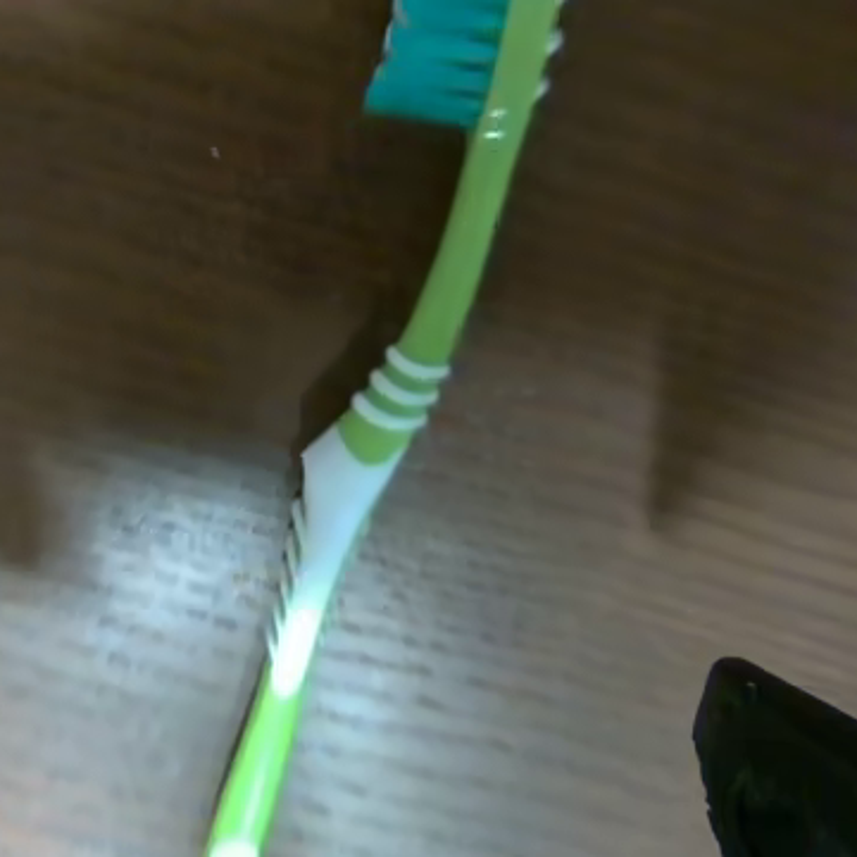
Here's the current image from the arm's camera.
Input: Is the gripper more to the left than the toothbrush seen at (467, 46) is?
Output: yep
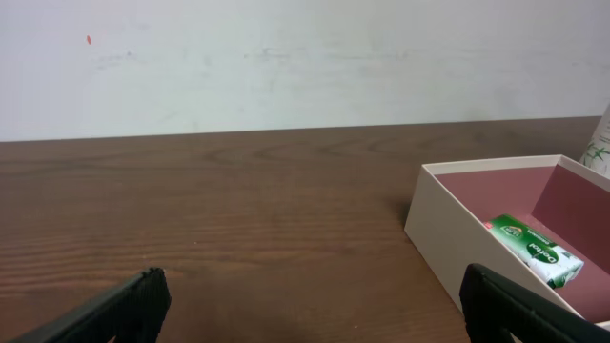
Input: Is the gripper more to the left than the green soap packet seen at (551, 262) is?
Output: yep
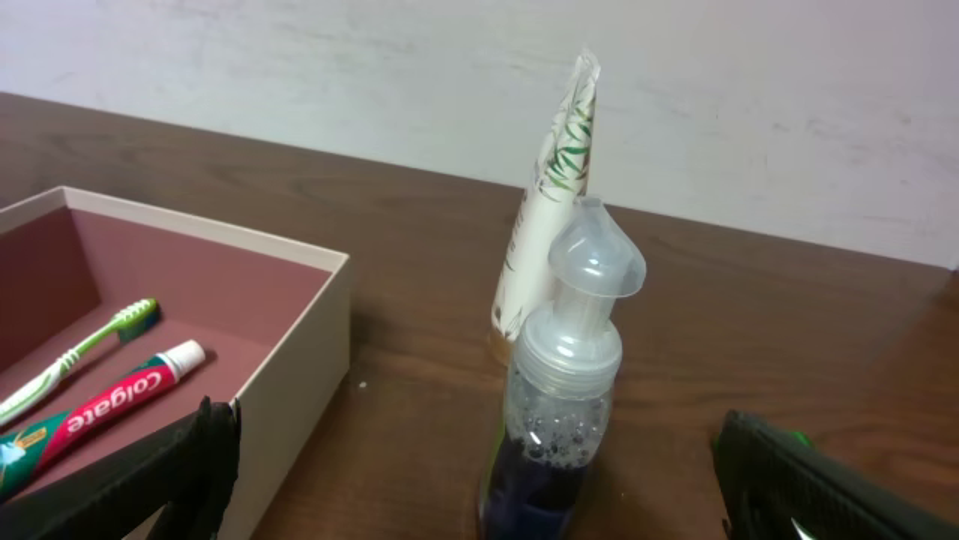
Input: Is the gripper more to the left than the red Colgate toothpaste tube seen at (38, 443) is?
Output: nope
